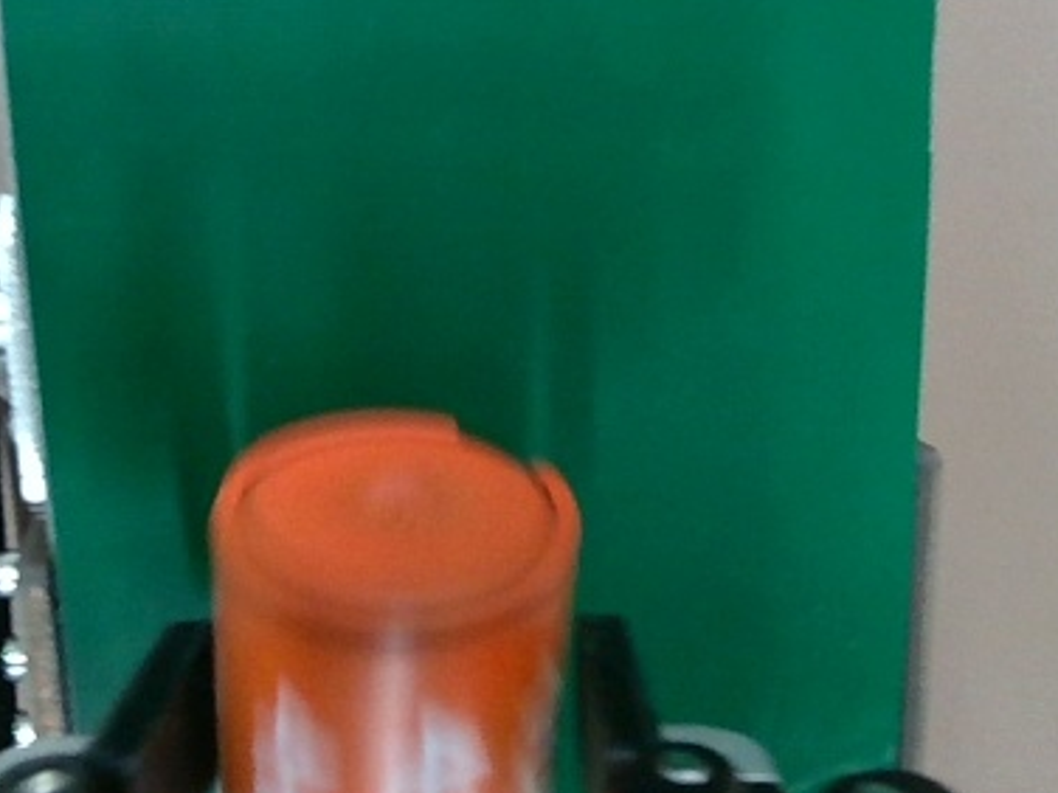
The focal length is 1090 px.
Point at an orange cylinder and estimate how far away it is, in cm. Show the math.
Location: (392, 558)
Edge pixels: (218, 667), (561, 667)
Span in the image = 561 - 218 = 343 px
Real span ≈ 4.5 cm
Depth = focal length * real span / span in the image = 1090 * 4.5 / 343 = 14.3 cm
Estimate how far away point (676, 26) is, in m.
0.172
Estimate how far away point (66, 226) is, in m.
0.157
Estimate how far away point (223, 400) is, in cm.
16.7
